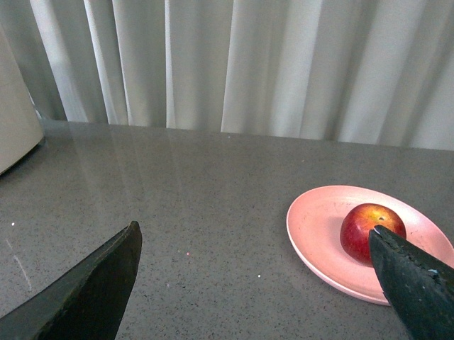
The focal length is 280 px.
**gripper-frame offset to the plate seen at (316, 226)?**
right 13.5 cm, down 22.6 cm, forward 26.9 cm

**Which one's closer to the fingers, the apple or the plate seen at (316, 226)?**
the apple

